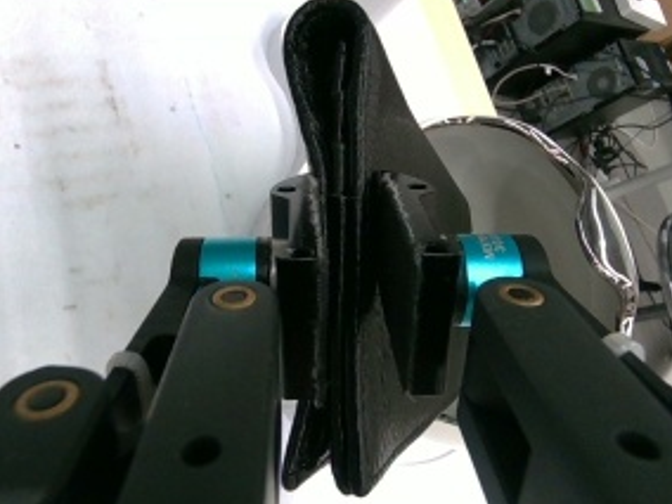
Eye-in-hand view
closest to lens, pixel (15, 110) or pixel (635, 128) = pixel (15, 110)
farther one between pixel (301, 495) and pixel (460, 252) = pixel (301, 495)
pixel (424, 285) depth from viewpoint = 8.8cm
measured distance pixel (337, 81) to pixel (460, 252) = 4.9cm
